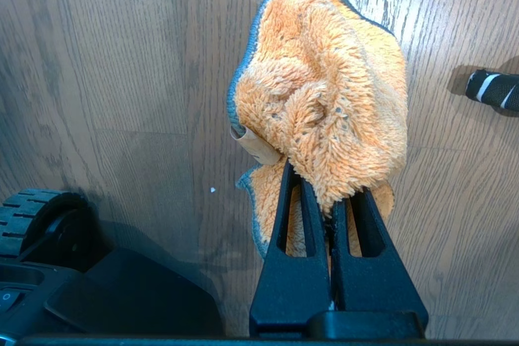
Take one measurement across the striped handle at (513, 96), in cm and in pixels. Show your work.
Real size ≈ 3.5 cm
Edge pixels: (512, 110), (516, 75)
Apparent size = √((516 - 512)² + (110 - 75)²) = 35 px
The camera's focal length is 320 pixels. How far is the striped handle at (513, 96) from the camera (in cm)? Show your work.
Distance from the camera = focal length × real size / apparent size = 320 × 3.5 / 35 = 32.0 cm
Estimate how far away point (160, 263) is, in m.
0.516
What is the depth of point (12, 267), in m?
0.316
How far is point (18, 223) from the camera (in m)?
0.364
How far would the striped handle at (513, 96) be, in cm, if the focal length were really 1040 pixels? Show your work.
Distance from the camera = focal length × real size / apparent size = 1040 × 3.5 / 35 = 104.0 cm
